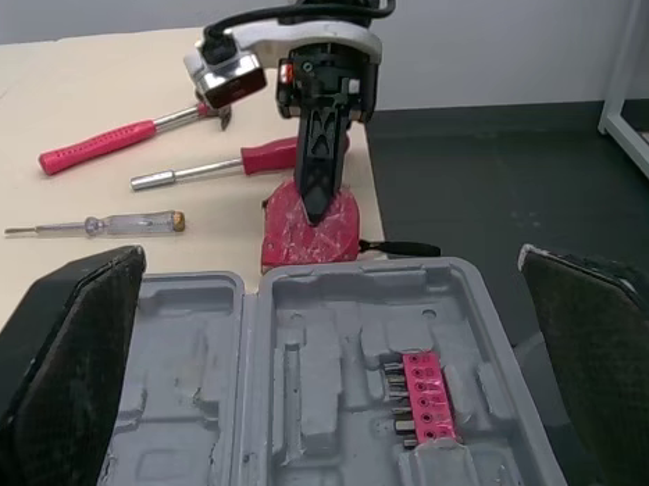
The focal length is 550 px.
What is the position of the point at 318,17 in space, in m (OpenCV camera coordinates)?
(-0.003, -0.126, 0.295)

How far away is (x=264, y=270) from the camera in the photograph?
1.087ft

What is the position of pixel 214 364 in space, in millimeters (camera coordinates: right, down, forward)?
(-55, 61, 272)

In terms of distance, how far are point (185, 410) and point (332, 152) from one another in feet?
0.529

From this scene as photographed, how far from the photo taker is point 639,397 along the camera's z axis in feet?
0.241

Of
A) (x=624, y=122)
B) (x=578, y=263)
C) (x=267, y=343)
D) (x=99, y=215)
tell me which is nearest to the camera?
(x=578, y=263)

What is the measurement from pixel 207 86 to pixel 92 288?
240 millimetres

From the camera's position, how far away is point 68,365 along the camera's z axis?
0.216ft

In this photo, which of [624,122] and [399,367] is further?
[624,122]

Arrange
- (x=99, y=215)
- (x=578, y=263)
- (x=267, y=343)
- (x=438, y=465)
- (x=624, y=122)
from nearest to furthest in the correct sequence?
(x=578, y=263) → (x=438, y=465) → (x=267, y=343) → (x=99, y=215) → (x=624, y=122)

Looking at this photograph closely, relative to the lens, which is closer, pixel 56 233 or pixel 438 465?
pixel 438 465

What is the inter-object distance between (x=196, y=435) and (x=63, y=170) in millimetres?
299

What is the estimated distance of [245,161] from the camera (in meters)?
0.415

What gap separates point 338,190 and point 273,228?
4.6 centimetres

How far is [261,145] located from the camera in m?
0.423

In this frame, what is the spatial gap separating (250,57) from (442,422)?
20.9cm

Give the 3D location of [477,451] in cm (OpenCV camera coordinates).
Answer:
(6.3, 8.7, 23.6)

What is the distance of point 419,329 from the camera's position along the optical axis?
27.8 centimetres

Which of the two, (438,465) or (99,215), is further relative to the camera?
(99,215)

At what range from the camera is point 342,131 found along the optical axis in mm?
318

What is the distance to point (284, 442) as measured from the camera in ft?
0.776

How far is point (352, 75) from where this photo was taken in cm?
31.1

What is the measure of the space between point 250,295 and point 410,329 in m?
0.087
